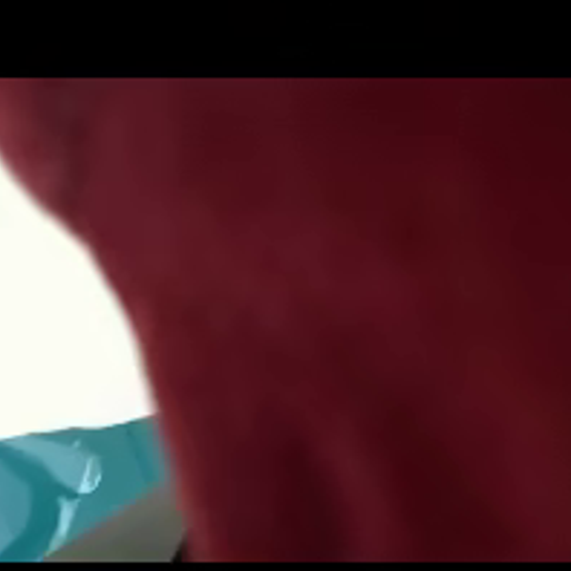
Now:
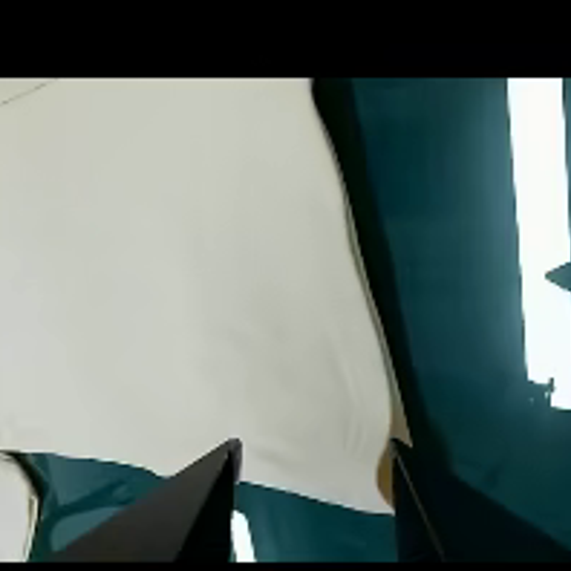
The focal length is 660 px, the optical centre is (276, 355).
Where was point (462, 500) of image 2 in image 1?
on the gripper
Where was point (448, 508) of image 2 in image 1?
on the gripper
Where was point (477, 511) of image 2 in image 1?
on the gripper
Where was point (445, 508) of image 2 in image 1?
on the gripper
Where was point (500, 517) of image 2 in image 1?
on the gripper
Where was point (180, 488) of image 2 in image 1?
on the gripper
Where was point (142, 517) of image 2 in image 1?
on the gripper
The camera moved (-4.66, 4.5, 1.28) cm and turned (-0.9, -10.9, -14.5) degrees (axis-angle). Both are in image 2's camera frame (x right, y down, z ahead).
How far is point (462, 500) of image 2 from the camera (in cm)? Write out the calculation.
In image 1: it moves with the camera, so can't triangulate
Depth by eye ≈ 12.6 cm
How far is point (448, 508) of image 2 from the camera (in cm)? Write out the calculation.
In image 1: it moves with the camera, so can't triangulate
Depth by eye ≈ 12.3 cm
